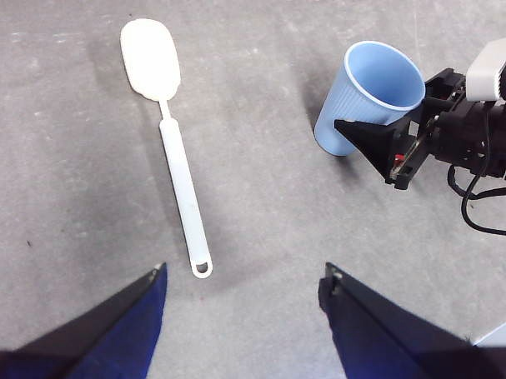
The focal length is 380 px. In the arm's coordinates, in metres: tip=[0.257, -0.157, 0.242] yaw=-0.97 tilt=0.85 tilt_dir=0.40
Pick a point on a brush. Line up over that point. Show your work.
Brush: pixel (180, 182)
Spot straight below the gripper: (188, 356)
Error right in the image: about -0.019 m
Error up in the image: about 0.154 m
Image right, in the arm's axes = (cos(yaw), sin(yaw)) = (cos(-0.97), sin(-0.97)) = (0.565, -0.825)
Image up, in the arm's axes = (-sin(yaw), cos(yaw)) = (0.825, 0.565)
Move = error right * image right + error up * image up = -0.019 * (0.565, -0.825) + 0.154 * (0.825, 0.565) = (0.116, 0.103) m
New position = tip + move = (0.257, -0.157) + (0.116, 0.103) = (0.373, -0.054) m
Distance to move = sqrt(0.116^2 + 0.103^2) = 0.155 m
Lined up before moving (within 0.02 m)? 0.155 >= 0.02, so no
